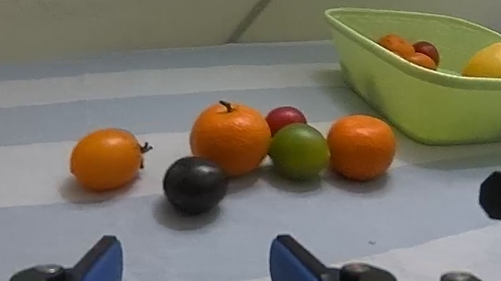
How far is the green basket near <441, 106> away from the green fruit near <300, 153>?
10.4 cm
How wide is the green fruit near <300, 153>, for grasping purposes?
3.2 cm
